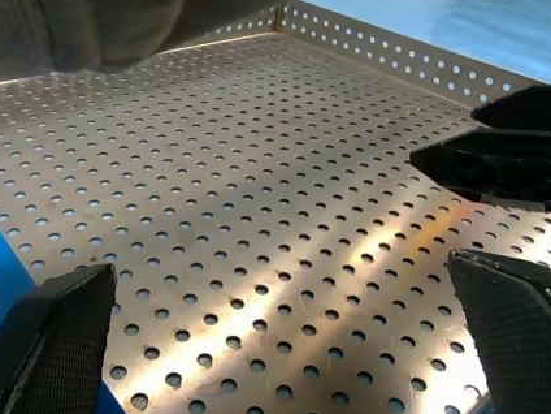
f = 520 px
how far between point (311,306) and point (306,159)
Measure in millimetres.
127 millimetres

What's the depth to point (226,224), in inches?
10.6 inches

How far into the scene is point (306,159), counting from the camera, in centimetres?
33.4 centimetres

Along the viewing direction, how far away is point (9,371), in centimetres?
6.3 centimetres

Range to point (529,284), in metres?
0.084 metres

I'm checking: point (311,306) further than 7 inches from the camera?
yes

